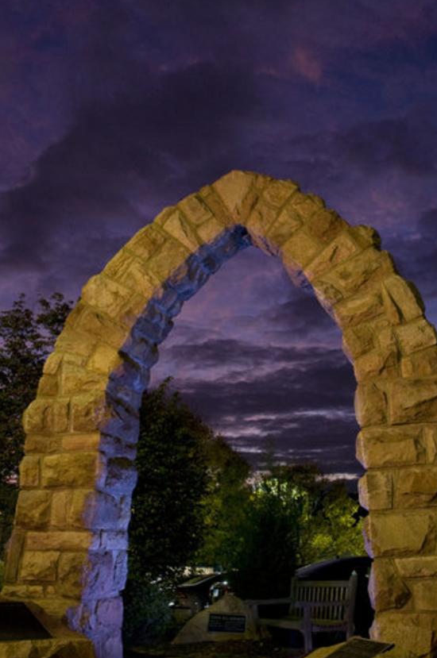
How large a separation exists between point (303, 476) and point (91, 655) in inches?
1218

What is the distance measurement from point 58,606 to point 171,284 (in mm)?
3108

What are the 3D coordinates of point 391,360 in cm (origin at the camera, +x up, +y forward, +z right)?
(-27, 597, 145)

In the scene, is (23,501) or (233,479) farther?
(233,479)

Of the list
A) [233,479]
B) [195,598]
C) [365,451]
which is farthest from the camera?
[233,479]

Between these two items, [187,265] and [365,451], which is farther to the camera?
[187,265]

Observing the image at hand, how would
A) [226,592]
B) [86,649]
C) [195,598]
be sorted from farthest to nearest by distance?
[195,598] > [226,592] > [86,649]

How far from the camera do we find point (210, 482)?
37.7 feet

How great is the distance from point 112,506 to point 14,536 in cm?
91

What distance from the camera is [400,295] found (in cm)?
616

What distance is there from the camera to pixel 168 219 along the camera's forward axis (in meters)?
7.27

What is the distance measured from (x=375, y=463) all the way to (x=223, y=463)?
23160 millimetres

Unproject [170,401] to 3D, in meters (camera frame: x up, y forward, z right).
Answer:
(-1.10, 10.93, -0.73)

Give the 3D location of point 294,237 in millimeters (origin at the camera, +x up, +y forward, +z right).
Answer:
(869, 6761, 722)

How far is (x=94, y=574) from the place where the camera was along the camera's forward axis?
640cm

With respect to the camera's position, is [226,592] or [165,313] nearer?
[165,313]

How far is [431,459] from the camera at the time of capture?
563 centimetres

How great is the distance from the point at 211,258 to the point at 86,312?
1.40 meters

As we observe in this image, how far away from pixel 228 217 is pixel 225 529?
11444 mm

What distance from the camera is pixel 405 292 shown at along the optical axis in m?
6.15

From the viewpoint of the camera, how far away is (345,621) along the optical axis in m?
8.38

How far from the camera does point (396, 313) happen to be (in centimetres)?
609

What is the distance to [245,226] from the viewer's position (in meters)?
7.09
